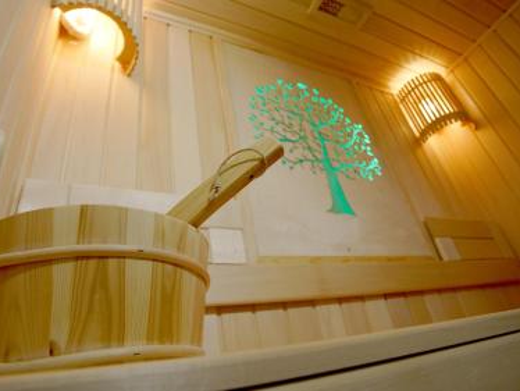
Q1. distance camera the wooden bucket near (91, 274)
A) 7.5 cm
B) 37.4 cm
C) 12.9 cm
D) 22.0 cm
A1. B

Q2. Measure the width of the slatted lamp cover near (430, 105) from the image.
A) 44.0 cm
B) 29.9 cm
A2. B

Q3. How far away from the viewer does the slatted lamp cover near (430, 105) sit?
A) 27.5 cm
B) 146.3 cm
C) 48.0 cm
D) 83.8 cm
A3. B

